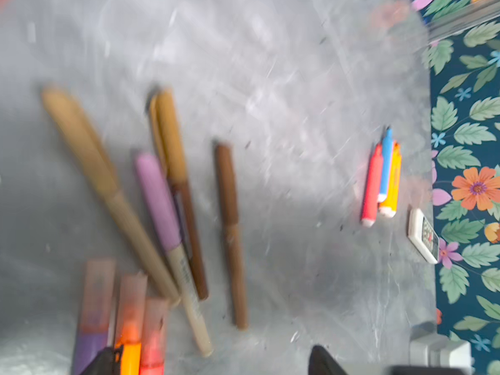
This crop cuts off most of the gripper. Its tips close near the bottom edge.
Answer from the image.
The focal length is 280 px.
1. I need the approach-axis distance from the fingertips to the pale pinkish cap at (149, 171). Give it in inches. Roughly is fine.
4
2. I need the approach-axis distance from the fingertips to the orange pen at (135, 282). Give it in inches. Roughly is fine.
3
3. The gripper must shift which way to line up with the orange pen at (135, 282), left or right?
left
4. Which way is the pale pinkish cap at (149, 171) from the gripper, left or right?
left
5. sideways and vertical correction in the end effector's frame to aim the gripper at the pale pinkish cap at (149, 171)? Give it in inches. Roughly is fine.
2 left, 1 up
